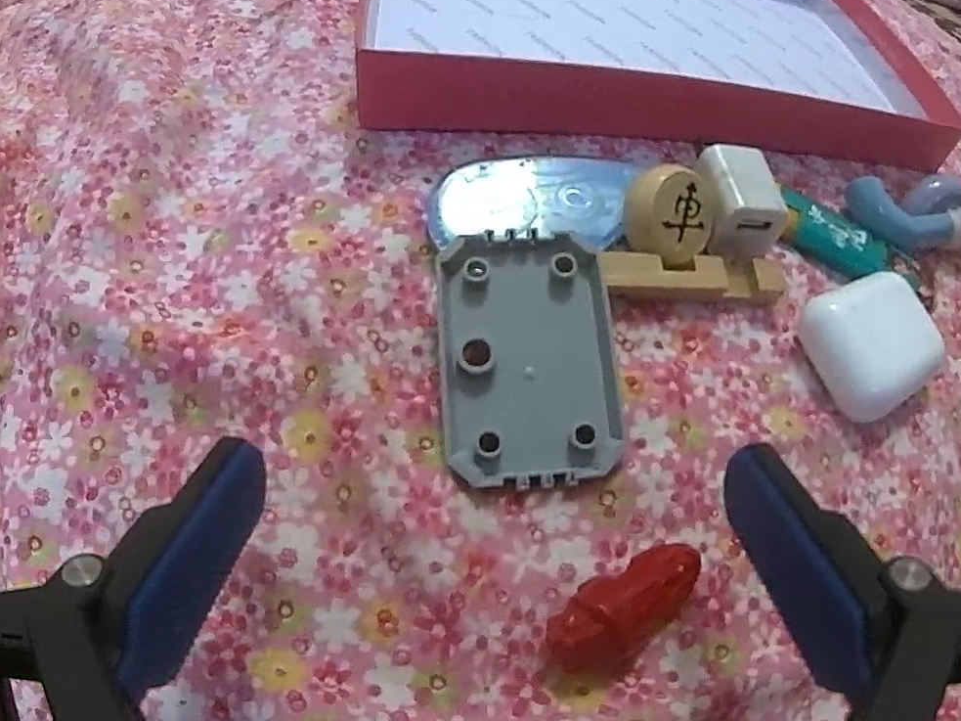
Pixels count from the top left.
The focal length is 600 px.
[request] Range to the grey plastic plate near (528, 380)?
[reply] About 14.9 centimeters.
[request] How far is it from the floral bedspread near (121, 225) over to the grey plastic plate near (528, 380)?
[reply] About 13.0 centimeters.
[request] What width must the gripper clear to close on the grey plastic plate near (528, 380)?
[reply] About 4.4 centimeters.
[request] How long is the grey plastic plate near (528, 380) physically?
[reply] About 6.6 centimeters.
